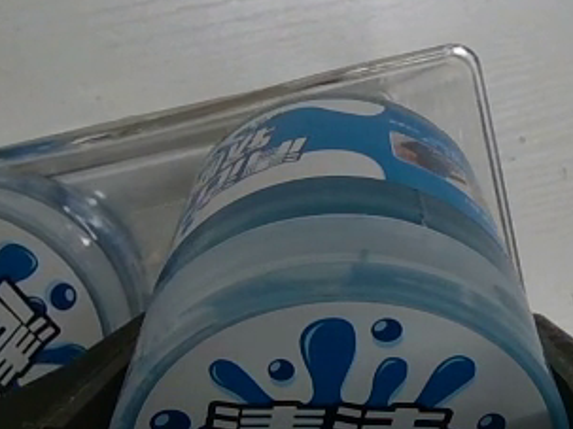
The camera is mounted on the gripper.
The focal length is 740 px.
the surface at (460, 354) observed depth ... 8.7 centimeters
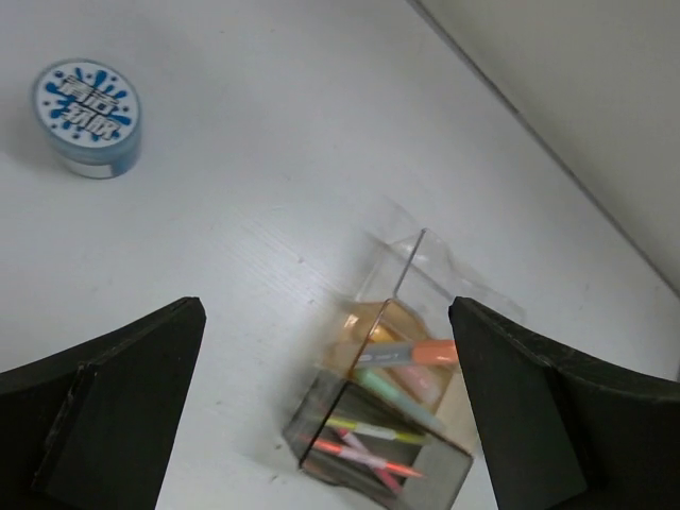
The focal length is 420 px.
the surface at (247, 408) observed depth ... 36.8 centimeters
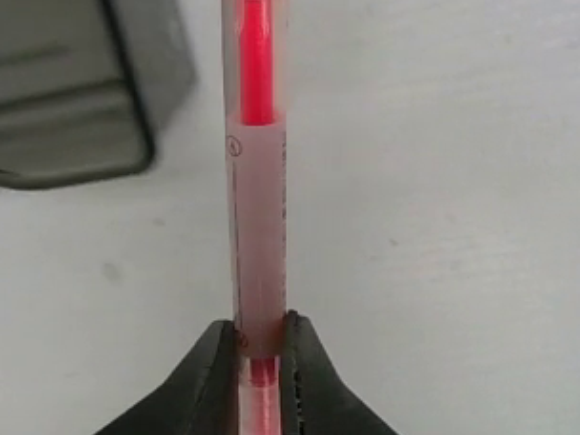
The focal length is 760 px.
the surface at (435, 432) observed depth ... 27.2 centimeters
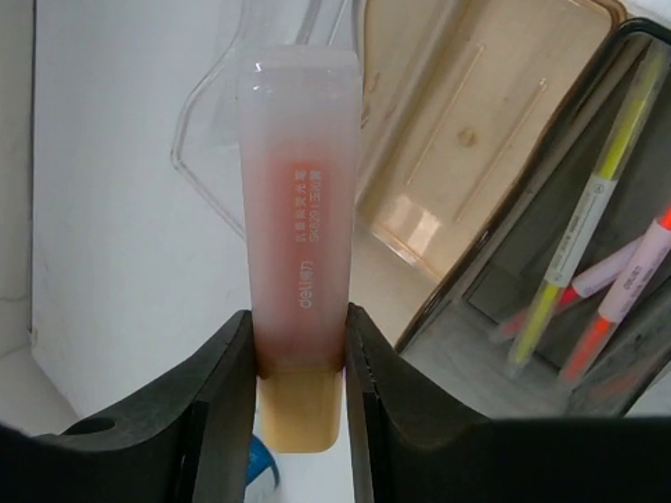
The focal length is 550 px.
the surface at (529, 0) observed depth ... 21.9 centimeters
